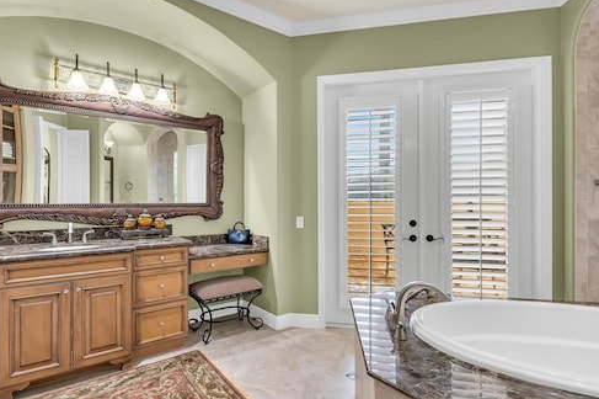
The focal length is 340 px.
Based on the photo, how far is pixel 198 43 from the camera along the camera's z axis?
3.09m

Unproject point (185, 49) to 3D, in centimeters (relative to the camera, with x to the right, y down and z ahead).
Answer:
(-112, -145, 324)

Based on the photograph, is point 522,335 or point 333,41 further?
point 333,41

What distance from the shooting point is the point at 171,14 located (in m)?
2.69

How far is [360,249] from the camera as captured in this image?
10.8 feet

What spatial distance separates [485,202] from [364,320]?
1.80 meters

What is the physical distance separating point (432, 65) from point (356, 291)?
2.15m

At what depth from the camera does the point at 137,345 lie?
8.18 feet

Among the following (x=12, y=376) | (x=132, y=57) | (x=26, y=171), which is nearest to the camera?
(x=12, y=376)

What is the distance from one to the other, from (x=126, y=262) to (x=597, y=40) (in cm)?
388

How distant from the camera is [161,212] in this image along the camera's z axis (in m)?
3.18

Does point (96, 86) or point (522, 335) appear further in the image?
point (96, 86)

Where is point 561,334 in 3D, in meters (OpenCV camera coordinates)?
(1.42, 0.74, 2.04)

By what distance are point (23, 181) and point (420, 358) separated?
2.90m

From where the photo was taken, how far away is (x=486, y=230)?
121 inches

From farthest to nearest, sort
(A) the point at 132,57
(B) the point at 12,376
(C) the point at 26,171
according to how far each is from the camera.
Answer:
(A) the point at 132,57
(C) the point at 26,171
(B) the point at 12,376

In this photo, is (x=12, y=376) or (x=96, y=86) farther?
(x=96, y=86)

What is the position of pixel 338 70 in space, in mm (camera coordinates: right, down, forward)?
(357, -1224, 3325)

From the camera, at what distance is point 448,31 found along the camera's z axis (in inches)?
125

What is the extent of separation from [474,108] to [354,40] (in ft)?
4.02

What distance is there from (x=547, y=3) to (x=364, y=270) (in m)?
2.68

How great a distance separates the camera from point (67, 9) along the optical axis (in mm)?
2510

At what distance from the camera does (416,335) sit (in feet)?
5.49
